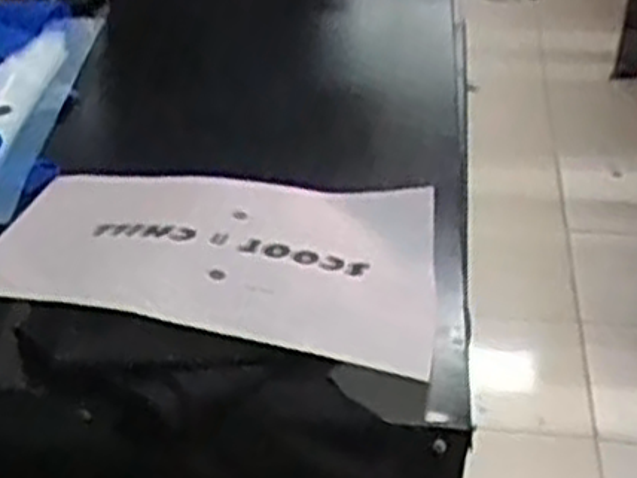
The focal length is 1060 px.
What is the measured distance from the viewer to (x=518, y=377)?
180.8cm

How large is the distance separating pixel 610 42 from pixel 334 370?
2381 mm

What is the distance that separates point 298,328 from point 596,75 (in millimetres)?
1862

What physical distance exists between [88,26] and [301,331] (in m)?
0.530

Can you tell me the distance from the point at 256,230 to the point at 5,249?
174 millimetres

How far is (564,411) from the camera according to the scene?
1.803m

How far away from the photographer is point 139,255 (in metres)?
0.707

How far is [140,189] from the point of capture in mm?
769

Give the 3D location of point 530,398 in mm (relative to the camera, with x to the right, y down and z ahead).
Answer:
(354, 268, 1816)

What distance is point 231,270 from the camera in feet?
2.286

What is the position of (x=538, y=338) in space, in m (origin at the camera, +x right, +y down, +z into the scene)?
(0.372, 0.171, 1.848)

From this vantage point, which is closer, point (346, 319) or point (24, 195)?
point (346, 319)

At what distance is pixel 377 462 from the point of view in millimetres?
634

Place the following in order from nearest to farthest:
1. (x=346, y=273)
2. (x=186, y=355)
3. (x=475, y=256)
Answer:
(x=186, y=355)
(x=346, y=273)
(x=475, y=256)

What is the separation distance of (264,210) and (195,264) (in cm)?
8.7

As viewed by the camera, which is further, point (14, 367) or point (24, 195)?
point (24, 195)

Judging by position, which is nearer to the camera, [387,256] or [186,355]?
[186,355]

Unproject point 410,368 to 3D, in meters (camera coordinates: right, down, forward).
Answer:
(0.054, 0.078, 0.642)

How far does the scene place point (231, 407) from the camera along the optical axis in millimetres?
626

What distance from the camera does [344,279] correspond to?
708 millimetres

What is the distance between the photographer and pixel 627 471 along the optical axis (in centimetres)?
165.6

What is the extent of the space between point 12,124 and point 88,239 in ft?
0.623

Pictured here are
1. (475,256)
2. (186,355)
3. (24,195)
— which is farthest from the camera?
(475,256)
